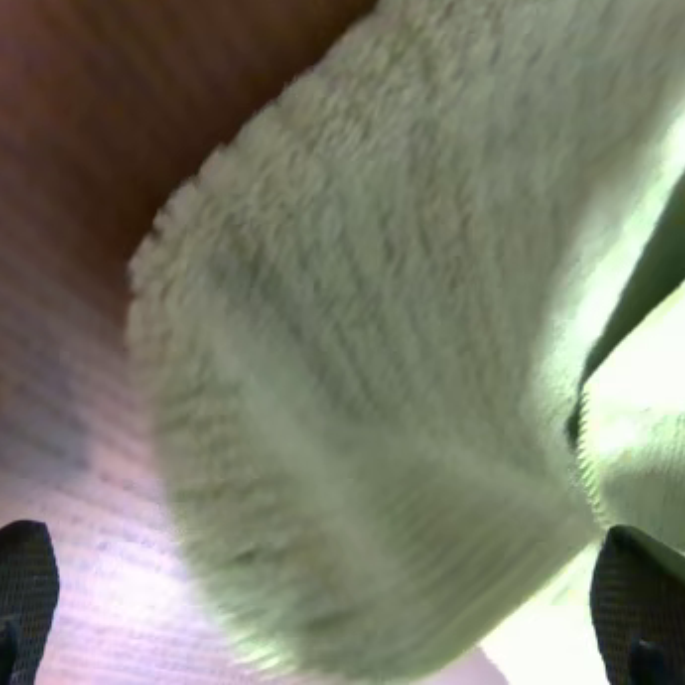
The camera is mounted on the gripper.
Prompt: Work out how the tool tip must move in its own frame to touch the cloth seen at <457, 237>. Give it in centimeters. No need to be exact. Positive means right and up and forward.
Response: (3, 4, 4)

